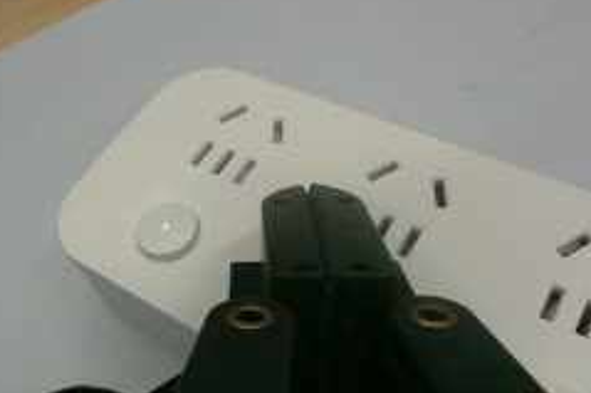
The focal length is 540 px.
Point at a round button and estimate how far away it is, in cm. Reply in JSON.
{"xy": [169, 226], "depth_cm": 12.8}
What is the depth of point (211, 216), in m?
0.130
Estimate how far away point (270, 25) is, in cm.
21.0
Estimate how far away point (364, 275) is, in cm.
8.1
